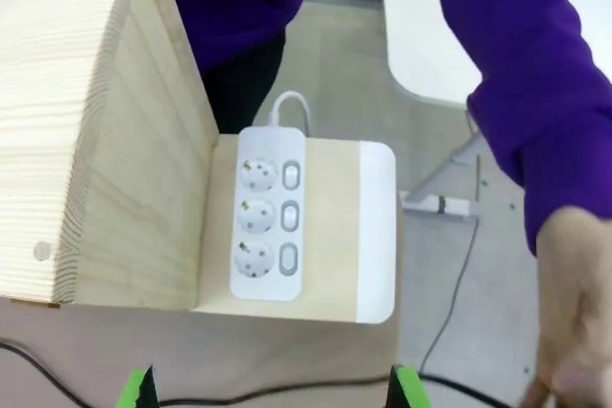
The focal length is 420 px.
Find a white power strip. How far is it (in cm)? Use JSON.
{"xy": [271, 155], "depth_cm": 41.6}
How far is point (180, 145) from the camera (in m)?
0.32
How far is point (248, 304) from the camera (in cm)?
43.3
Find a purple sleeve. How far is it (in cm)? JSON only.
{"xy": [550, 117], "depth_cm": 19.6}
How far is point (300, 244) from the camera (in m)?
0.40
